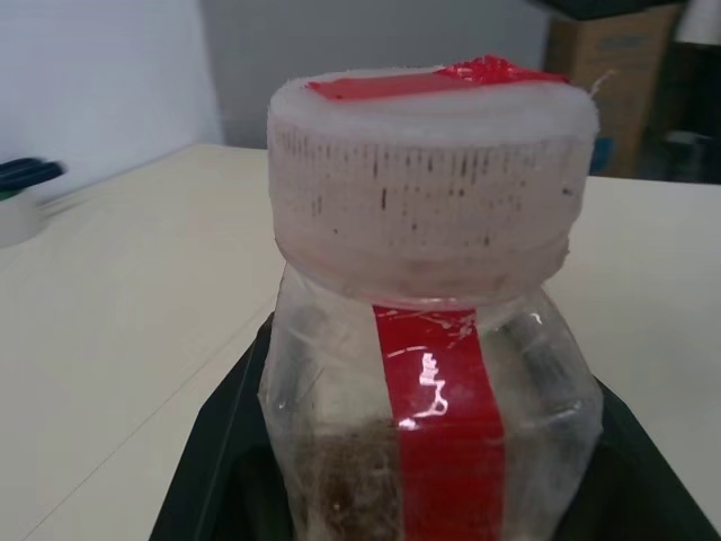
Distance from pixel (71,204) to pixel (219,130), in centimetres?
35.2

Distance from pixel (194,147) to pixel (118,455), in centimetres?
67.5

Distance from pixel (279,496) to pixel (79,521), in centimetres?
20.9

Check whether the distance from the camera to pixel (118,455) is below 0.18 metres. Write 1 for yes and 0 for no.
0

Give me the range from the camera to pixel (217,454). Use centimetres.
6.0

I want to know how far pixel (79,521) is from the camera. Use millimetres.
208

